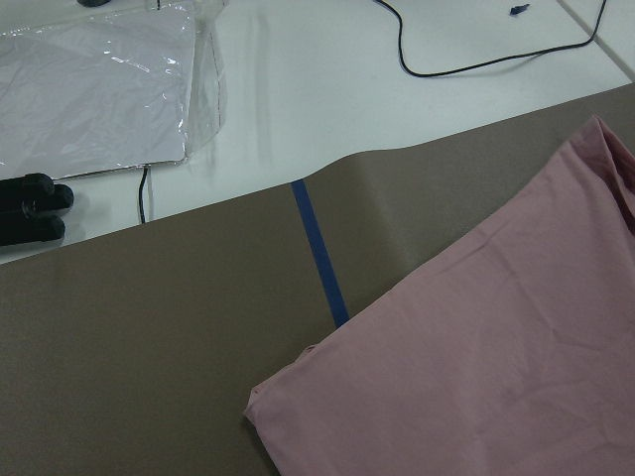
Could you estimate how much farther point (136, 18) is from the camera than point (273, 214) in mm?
Approximately 308 mm.
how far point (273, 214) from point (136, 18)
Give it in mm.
Around 483 mm.
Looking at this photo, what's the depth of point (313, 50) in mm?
I'd say 603 mm.
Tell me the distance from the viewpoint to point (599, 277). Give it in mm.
The camera is 295 mm from point (599, 277).
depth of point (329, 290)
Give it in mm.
Approximately 311 mm.
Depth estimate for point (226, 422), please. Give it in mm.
Depth: 274 mm.
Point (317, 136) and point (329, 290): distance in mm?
They're about 264 mm apart.
